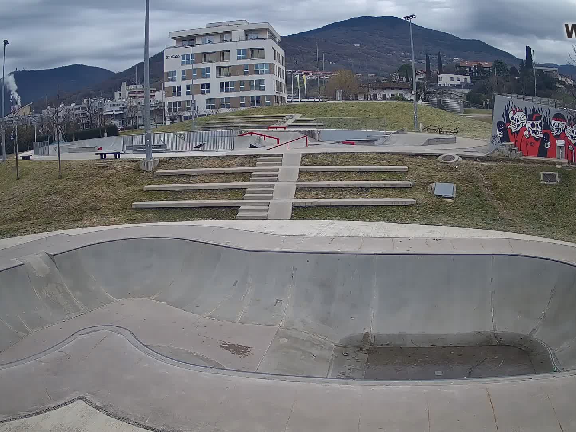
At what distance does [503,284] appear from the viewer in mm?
13900

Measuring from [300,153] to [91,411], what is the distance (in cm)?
2001

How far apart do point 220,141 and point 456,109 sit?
41.0 m

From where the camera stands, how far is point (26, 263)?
49.2 feet

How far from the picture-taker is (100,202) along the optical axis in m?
23.0

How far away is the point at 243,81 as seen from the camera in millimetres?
63522

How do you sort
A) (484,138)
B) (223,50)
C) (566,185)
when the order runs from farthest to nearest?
(223,50)
(484,138)
(566,185)

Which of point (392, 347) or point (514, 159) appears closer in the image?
point (392, 347)

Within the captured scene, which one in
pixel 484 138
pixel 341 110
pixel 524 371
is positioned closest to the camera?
pixel 524 371

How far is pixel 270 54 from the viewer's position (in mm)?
63433

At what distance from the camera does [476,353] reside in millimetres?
12484

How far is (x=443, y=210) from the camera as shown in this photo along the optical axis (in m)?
20.1

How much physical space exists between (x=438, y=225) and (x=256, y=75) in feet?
160

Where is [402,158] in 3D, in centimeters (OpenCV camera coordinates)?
(551, -277, 2526)

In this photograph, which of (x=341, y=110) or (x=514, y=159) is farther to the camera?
(x=341, y=110)

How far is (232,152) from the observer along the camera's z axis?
28745mm

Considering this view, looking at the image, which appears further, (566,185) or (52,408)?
(566,185)

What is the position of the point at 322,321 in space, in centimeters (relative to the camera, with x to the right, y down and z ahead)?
(90, 277, 1368)

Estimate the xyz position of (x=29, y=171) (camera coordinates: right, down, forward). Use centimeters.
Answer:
(-1422, -247, 2868)

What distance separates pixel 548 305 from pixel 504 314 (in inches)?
43.0

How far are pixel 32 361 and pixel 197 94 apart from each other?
193 ft

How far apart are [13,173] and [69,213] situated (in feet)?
30.8

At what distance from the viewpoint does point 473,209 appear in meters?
20.0
